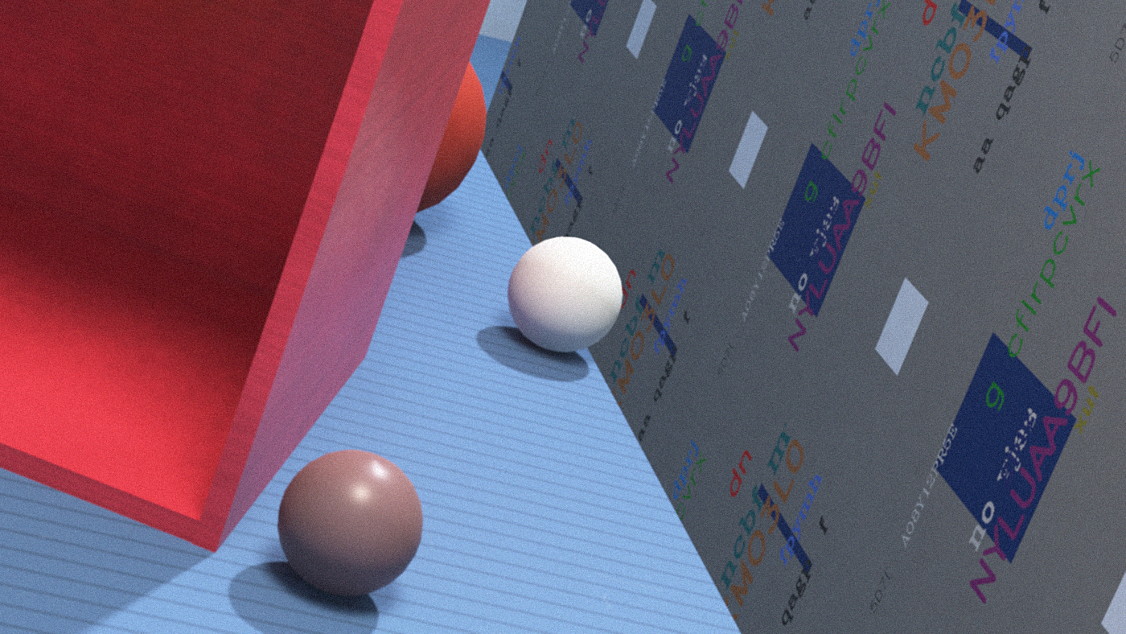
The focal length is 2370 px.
distant one of point (x=290, y=516), point (x=1115, y=28) = point (x=1115, y=28)
depth difference (point (x=256, y=227) farther than the ball near (x=350, y=522)) (mm) = 177
d(point (x=1115, y=28), the ball near (x=350, y=522)) (mm) = 677
point (x=154, y=471) to point (x=354, y=482) straight line (mm) = 62
camera-to-point (x=154, y=471) distance (mm) = 606
point (x=123, y=0) range from camera (mm) = 734
3D distance between point (x=123, y=0) and point (x=256, y=227) (mm) = 81
